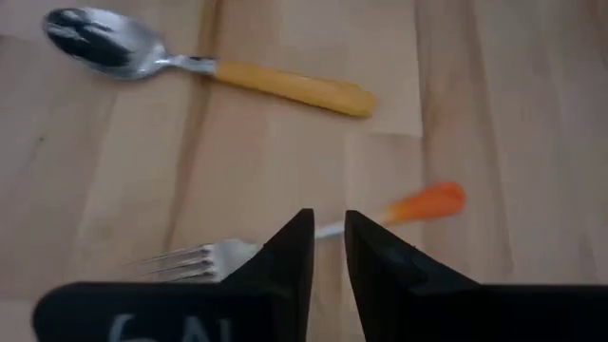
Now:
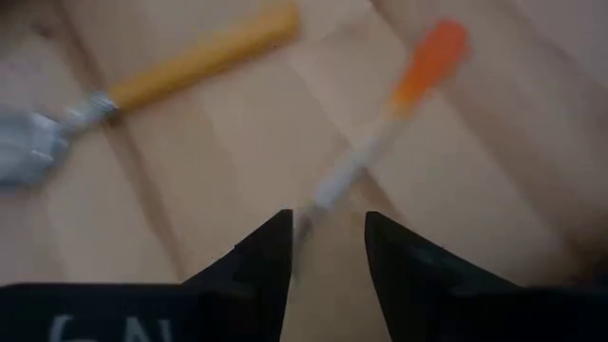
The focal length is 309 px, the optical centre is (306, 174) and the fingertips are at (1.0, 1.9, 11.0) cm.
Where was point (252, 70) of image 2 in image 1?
[318, 118]
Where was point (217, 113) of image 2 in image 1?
[275, 129]
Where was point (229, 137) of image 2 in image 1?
[272, 150]
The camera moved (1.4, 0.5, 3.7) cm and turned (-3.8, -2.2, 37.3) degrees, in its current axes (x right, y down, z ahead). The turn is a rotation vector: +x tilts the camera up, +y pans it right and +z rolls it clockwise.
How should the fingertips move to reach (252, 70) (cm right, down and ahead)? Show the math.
Same point in image 1: (318, 118)
Lens distortion: small
Without the rotation = (318, 118) rotated by (3.8, 2.2, -37.3) degrees = (286, 98)
Shift in x = 286 - 252 = 34 px
Pixels from centre = 286 - 306 = -20 px
Depth = (focal length × move right - pixels from centre × move ahead) / shift = (309 × 1.4 - (-20) × 3.7) / 34 = (432.6 - (-74)) / 34 = 506.6 / 34 = 14.9 cm
Right of the camera = (x - centre x) × depth / focal length = (252 - 306) × 14.9 / 309 = -2.6 cm
Down from the camera = (y - centre y) × depth / focal length = (70 - 174) × 14.9 / 309 = -5.0 cm
From the fingertips = (right, down, depth) - fingertips = (-2.6, -5.0, 14.9) - (1.0, 1.9, 11.0) = (-3.6, -6.9, 3.9) cm
Is that point where the fingertips would close? no
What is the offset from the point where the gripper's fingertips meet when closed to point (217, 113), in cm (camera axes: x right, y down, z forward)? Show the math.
Same point in image 1: (275, 129)
Lens distortion: small
Without the rotation = (275, 129) rotated by (3.8, 2.2, -37.3) degrees = (258, 134)
Shift in x = 258 - 217 = 41 px
Pixels from centre = 258 - 306 = -48 px
Depth = (focal length × move right - pixels from centre × move ahead) / shift = (309 × 1.4 - (-48) × 3.7) / 41 = (432.6 - (-177.6)) / 41 = 610.2 / 41 = 14.9 cm
Right of the camera = (x - centre x) × depth / focal length = (217 - 306) × 14.9 / 309 = -4.3 cm
Down from the camera = (y - centre y) × depth / focal length = (113 - 174) × 14.9 / 309 = -2.9 cm
From the fingertips = (right, down, depth) - fingertips = (-4.3, -2.9, 14.9) - (1.0, 1.9, 11.0) = (-5.3, -4.8, 3.9) cm
Is that point where the fingertips would close? no
